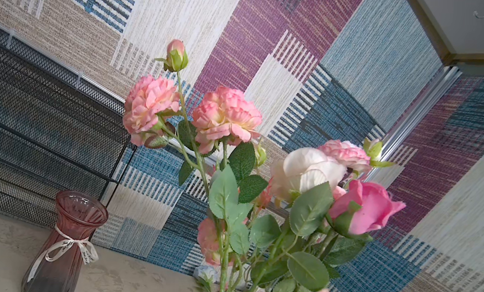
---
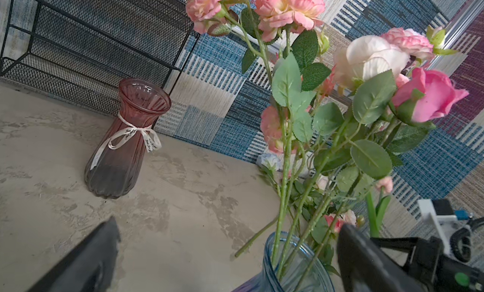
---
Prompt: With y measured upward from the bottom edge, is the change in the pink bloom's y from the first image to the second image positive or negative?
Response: positive

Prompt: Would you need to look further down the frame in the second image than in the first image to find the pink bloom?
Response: no

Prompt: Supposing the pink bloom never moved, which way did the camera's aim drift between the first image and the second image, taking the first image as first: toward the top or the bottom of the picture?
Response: the bottom

